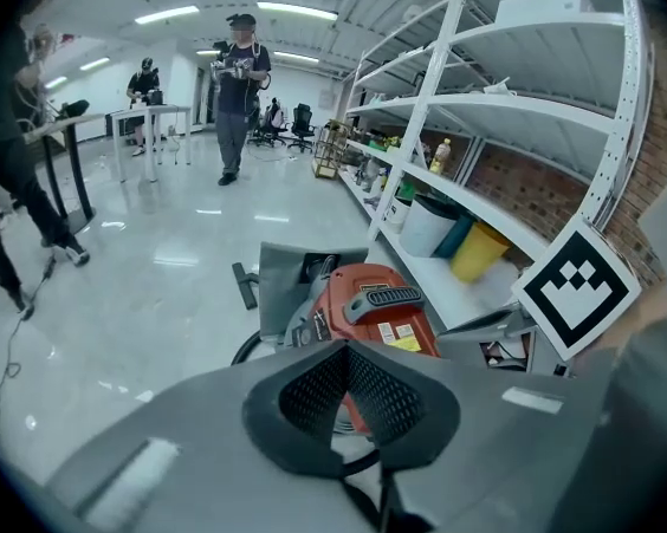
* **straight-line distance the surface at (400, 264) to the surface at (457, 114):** 990 mm.
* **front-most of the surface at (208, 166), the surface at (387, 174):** The surface at (387, 174).
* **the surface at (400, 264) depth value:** 1141 mm.
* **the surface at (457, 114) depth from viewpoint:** 661 mm.
